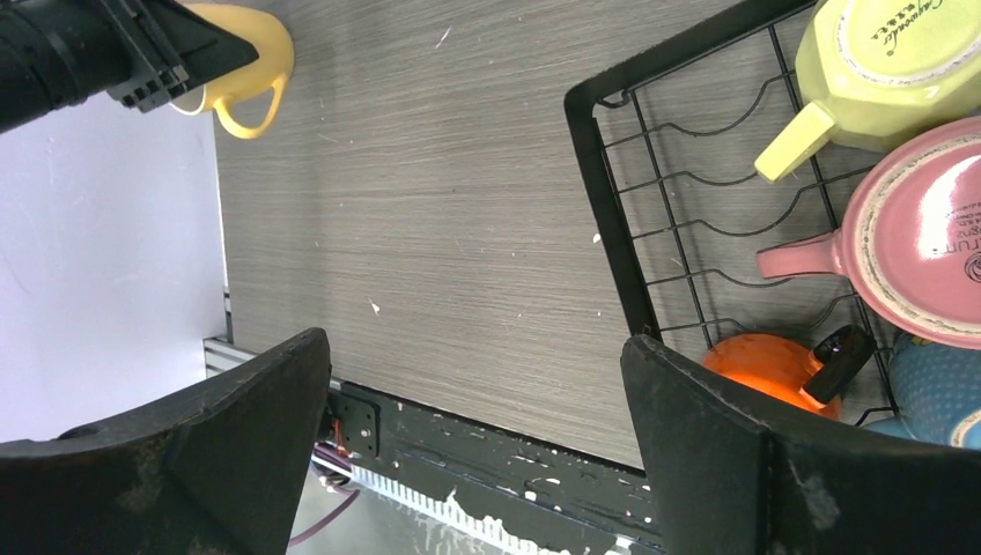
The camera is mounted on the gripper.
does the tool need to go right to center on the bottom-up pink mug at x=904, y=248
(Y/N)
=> Y
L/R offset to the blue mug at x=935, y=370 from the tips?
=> 21.0 cm right
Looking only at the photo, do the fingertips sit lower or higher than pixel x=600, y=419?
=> higher
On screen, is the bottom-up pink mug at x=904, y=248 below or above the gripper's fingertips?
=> above
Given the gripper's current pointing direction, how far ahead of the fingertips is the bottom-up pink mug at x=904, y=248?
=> 5.0 cm
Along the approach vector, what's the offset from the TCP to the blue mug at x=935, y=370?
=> 3.2 cm
